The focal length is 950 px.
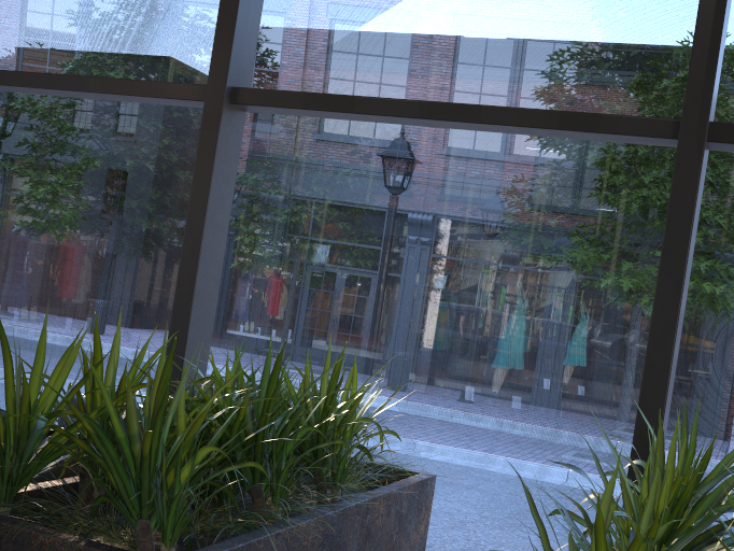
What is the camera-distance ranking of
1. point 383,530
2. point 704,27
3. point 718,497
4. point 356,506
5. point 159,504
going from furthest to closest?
point 704,27
point 383,530
point 356,506
point 718,497
point 159,504

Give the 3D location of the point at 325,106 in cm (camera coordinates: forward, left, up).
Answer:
(414, 18, 73)

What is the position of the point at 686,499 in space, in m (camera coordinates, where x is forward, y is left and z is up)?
(2.40, -0.82, -0.58)

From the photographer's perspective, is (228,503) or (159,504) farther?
(228,503)

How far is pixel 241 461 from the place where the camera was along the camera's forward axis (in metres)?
2.65

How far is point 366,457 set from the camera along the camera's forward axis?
3.58 m

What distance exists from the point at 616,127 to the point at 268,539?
6.88 feet

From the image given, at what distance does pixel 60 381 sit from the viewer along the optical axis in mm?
2499

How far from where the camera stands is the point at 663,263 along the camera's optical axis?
3.49 m

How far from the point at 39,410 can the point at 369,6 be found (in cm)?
254

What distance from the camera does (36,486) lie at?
241 centimetres

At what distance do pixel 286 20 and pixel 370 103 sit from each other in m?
0.69

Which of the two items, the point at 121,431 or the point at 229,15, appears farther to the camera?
the point at 229,15

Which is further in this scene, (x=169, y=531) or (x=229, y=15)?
(x=229, y=15)

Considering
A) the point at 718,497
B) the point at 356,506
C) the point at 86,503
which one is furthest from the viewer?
the point at 356,506

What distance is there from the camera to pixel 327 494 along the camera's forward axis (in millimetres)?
3047

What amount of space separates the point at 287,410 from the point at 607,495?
4.31ft

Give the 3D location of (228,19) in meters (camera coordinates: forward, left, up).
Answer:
(4.31, 0.61, 1.14)

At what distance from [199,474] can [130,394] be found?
1.23 feet

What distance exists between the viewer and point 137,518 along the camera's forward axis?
223 cm

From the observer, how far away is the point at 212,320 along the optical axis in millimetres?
4431

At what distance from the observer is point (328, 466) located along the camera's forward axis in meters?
3.22

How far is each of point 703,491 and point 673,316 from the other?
88cm
